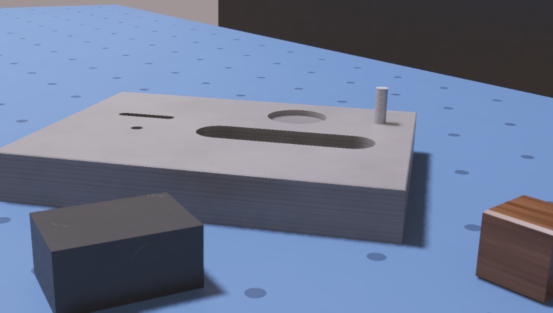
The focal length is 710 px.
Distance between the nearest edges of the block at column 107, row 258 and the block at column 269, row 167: 2.7 cm
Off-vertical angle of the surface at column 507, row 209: 90 degrees
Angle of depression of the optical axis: 17 degrees
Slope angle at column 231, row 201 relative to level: 90 degrees
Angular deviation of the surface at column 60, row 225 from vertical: 90 degrees
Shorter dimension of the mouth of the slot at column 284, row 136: 2.3 cm
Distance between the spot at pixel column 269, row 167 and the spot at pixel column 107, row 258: 9.0 cm
